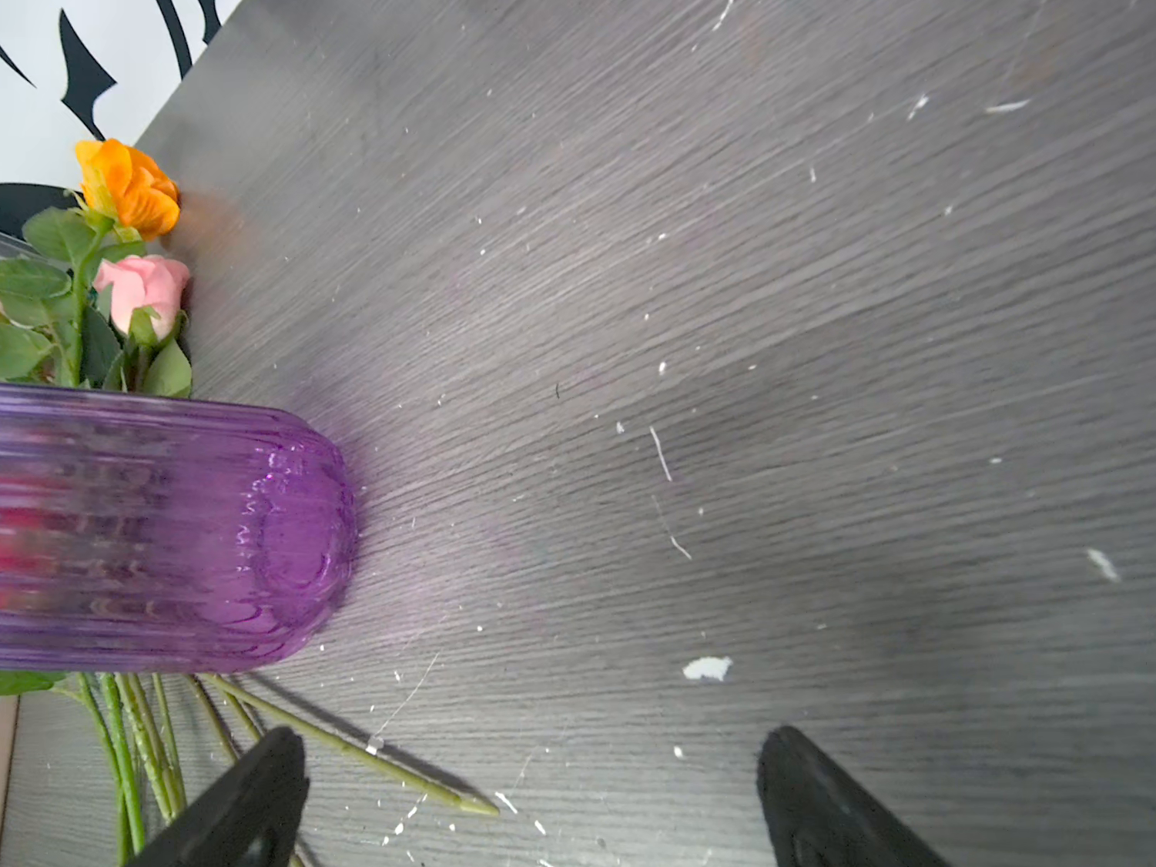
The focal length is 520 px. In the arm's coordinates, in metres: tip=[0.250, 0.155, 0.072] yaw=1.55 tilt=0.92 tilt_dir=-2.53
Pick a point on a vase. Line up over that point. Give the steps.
Vase: pixel (57, 530)
Going straight down, the gripper lands at: (669, 695)
Offset right in the picture ≈ -0.155 m
Offset up in the picture ≈ 0.044 m
Picture right, in the arm's axes = (cos(yaw), sin(yaw)) = (cos(1.55), sin(1.55)) = (0.021, 1.000)
Picture up, in the arm's axes = (-sin(yaw), cos(yaw)) = (-1.000, 0.021)
Move = offset right × picture right + offset up × picture up = -0.155 × (0.021, 1.000) + 0.044 × (-1.000, 0.021) = (-0.047, -0.154) m
Goal = tip + move = (0.250, 0.155) + (-0.047, -0.154) = (0.203, 0.001) m
Length of the move = √((-0.047)² + (-0.154)²) = 0.161 m
Lined up to begin with (within 0.02 m)? 0.161 ≥ 0.02, so no
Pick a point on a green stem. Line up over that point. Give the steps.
Green stem: pixel (468, 802)
Going straight down, the gripper lands at: (669, 695)
Offset right in the picture ≈ -0.072 m
Offset up in the picture ≈ -0.039 m
Picture right, in the arm's axes = (cos(yaw), sin(yaw)) = (cos(1.55), sin(1.55)) = (0.021, 1.000)
Picture up, in the arm's axes = (-sin(yaw), cos(yaw)) = (-1.000, 0.021)
Move = offset right × picture right + offset up × picture up = -0.072 × (0.021, 1.000) + (-0.039) × (-1.000, 0.021) = (0.037, -0.073) m
Goal = tip + move = (0.250, 0.155) + (0.037, -0.073) = (0.287, 0.082) m
Length of the move = √(0.037² + (-0.073)²) = 0.082 m
Lined up to begin with (within 0.02 m)? 0.082 ≥ 0.02, so no
